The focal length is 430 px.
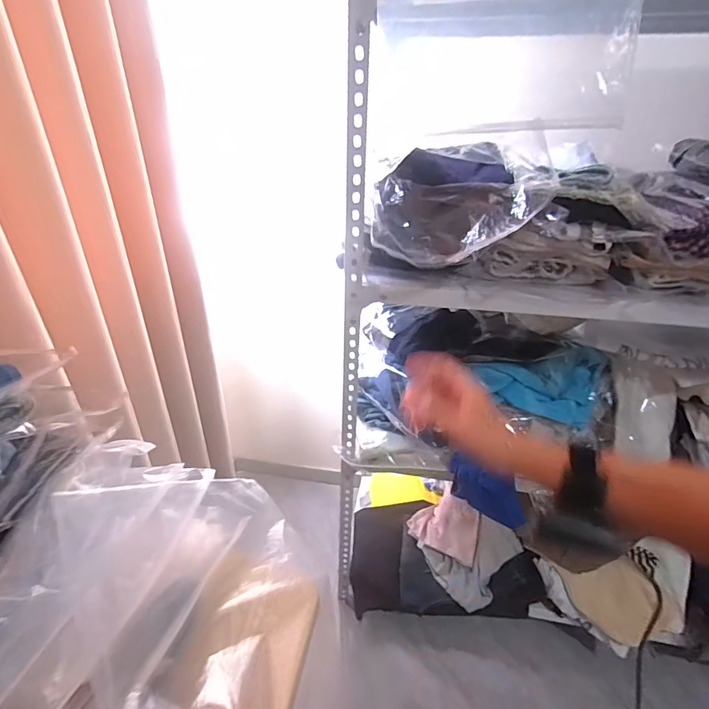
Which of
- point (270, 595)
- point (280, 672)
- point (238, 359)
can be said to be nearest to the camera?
point (280, 672)

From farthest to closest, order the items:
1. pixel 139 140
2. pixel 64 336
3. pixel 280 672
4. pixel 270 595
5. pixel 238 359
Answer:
pixel 238 359
pixel 139 140
pixel 64 336
pixel 270 595
pixel 280 672

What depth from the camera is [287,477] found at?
175.2 centimetres

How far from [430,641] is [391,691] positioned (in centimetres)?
16.7

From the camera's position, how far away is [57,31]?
2.003ft

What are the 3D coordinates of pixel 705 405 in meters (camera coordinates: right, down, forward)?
(0.699, 0.103, 0.850)

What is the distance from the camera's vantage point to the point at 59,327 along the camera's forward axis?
2.154 feet

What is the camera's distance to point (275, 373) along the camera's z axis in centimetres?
163.4

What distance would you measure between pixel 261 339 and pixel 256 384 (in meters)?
0.192

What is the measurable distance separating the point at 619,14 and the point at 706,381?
26.75 inches

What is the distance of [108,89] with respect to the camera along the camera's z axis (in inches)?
27.62

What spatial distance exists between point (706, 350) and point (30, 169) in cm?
117.6

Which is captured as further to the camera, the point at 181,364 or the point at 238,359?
the point at 238,359

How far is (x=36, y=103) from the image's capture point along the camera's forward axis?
582 mm

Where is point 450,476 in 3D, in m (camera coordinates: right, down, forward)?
(0.197, 0.252, 0.872)

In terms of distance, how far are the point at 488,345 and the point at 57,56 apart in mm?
863

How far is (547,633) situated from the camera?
1187 millimetres

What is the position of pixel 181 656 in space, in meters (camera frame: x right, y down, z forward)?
(-0.180, 0.313, 0.435)

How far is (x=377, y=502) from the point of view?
4.374ft

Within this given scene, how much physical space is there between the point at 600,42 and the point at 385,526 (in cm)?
115.6

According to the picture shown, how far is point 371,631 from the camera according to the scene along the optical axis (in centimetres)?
112.5

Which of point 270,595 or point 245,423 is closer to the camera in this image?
point 270,595

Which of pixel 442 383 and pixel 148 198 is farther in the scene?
pixel 148 198
